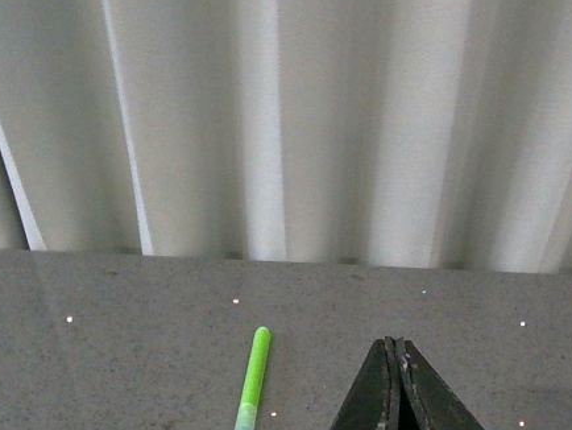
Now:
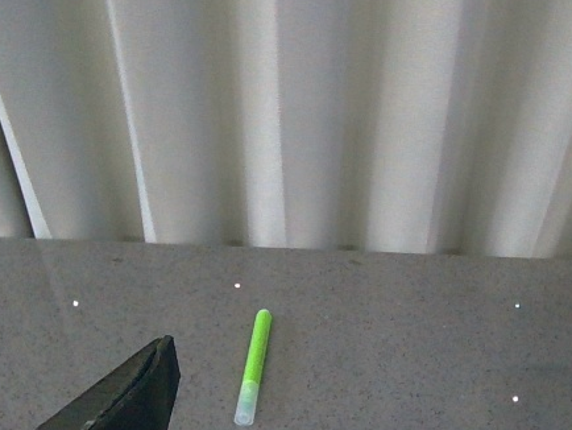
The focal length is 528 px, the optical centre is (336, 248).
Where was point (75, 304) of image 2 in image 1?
[69, 319]
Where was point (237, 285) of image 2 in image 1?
[236, 301]
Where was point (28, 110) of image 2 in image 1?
[22, 119]
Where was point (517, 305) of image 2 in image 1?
[522, 323]
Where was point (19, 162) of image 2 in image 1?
[12, 173]
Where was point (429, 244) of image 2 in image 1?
[432, 258]
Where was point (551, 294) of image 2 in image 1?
[558, 311]
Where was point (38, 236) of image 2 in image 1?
[33, 248]
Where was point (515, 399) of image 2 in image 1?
[522, 423]
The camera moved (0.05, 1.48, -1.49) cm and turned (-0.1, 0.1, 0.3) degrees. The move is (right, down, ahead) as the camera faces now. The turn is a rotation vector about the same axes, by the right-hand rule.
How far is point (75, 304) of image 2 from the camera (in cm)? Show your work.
In image 1: (69, 319)
Lens distortion: small
With the camera's turn undone = (69, 319) rotated by (0.1, -0.1, -0.3) degrees = (68, 320)
Shift in y = 320 - 304 = 16 px
Pixels from centre = 320 - 248 = 72 px
Depth = (focal length * move down - pixels from centre * move ahead) / shift = (528 * 1.48 - 72 * (-1.49)) / 16 = (781.44 - (-107.28)) / 16 = 888.72 / 16 = 55.5 cm
